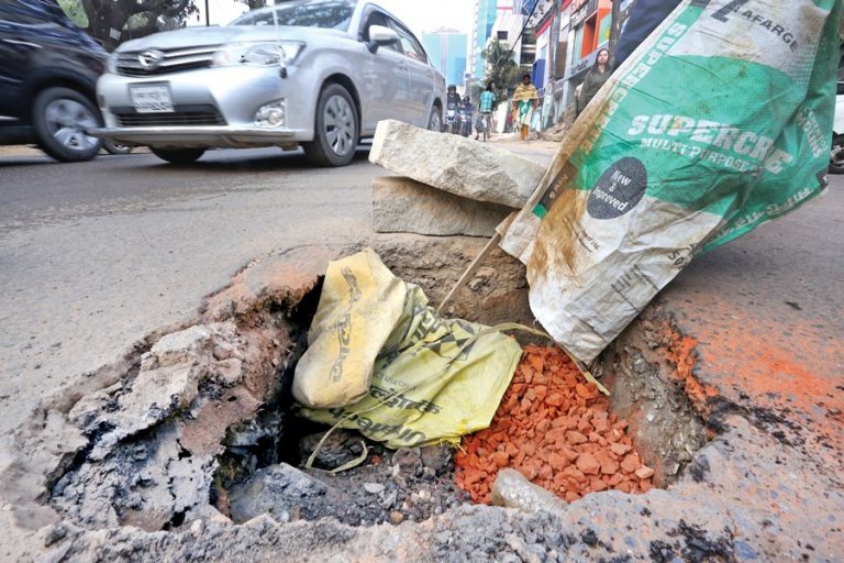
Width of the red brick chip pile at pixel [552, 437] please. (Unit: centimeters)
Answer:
38.8 cm
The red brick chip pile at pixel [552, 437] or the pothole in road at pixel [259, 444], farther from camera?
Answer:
the red brick chip pile
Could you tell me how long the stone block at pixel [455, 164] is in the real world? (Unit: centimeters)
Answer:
38.7 cm
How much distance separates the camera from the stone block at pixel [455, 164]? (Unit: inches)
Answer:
50.1 in
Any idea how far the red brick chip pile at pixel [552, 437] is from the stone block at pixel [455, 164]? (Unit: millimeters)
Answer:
627 mm
